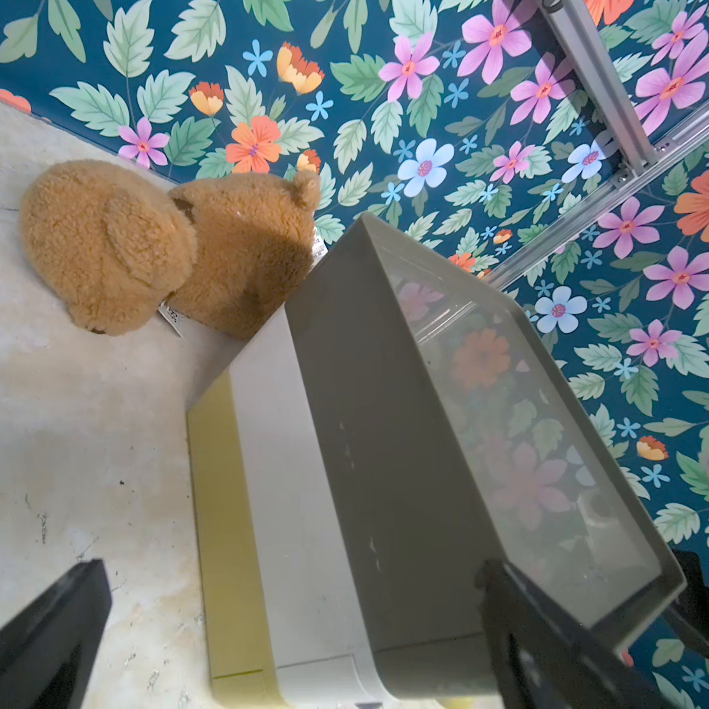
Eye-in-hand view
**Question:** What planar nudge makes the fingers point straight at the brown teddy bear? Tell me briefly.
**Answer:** 8.4 cm left and 3.3 cm up to line up with the brown teddy bear.

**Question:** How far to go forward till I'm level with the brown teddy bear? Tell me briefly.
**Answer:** Estimated 20.6 cm.

